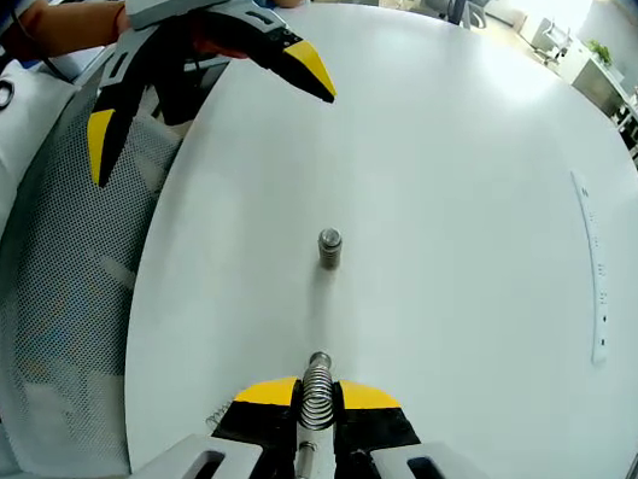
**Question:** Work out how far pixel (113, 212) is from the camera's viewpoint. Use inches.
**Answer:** About 8.5 inches.

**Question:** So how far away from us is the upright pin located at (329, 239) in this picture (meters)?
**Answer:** About 0.160 meters.

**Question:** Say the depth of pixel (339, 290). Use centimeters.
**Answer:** About 20.6 centimeters.

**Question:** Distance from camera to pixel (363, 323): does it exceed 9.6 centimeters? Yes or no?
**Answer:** Yes.

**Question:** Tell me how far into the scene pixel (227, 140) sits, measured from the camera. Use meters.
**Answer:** About 0.266 meters.

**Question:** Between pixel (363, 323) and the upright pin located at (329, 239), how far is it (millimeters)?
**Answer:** About 82 millimeters.

